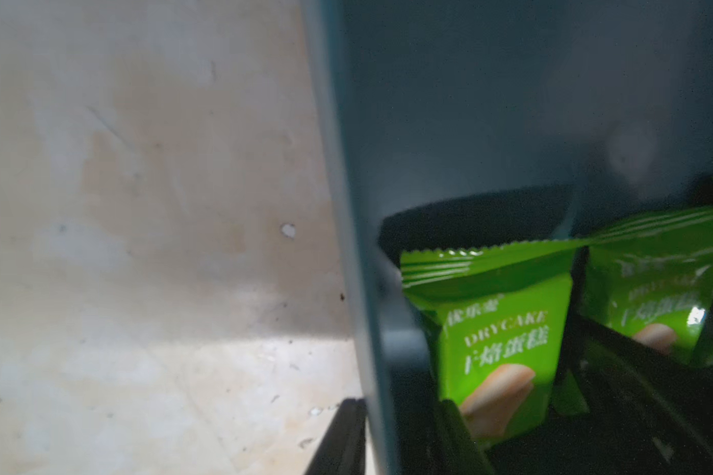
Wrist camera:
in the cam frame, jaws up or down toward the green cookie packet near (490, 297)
Up
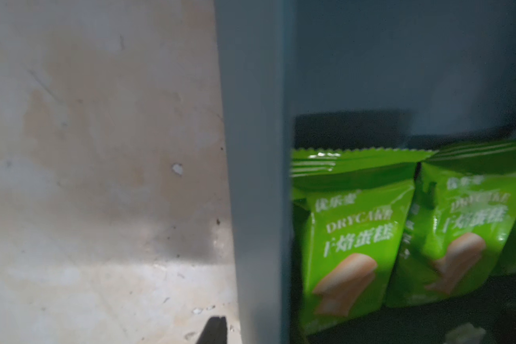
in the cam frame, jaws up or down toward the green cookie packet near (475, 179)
Up
